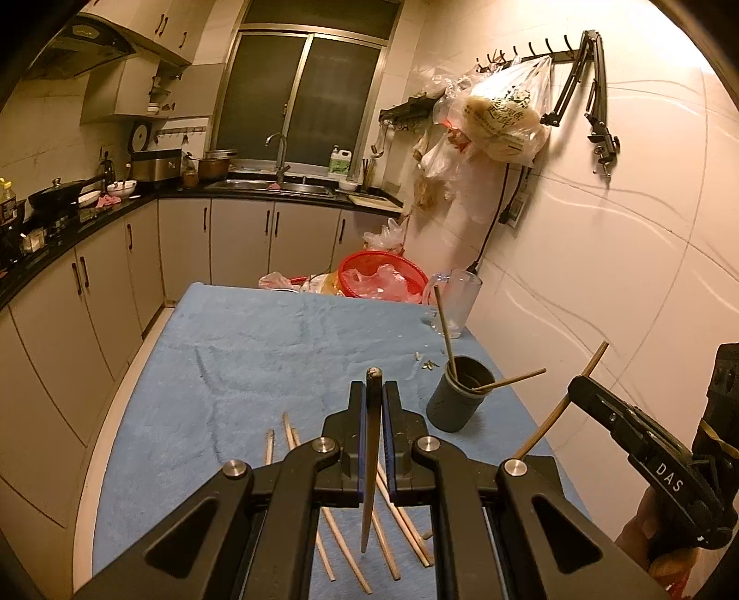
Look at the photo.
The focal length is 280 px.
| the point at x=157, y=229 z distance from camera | 124.6 cm |
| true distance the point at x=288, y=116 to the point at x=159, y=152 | 96.9 cm |
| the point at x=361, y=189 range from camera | 186.1 cm |
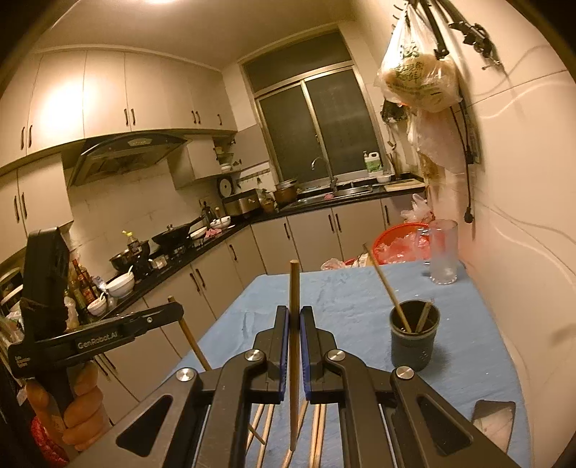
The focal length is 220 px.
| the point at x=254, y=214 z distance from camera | 189.8 cm |
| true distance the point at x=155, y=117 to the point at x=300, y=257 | 161.5 cm |
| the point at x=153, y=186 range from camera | 154.8 cm |
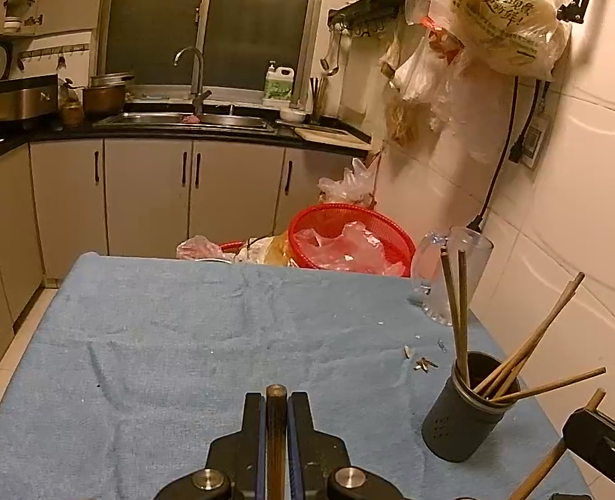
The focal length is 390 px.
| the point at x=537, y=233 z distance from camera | 64.8 cm |
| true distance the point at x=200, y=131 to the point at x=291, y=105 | 72.2 cm |
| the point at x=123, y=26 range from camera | 164.9 cm |
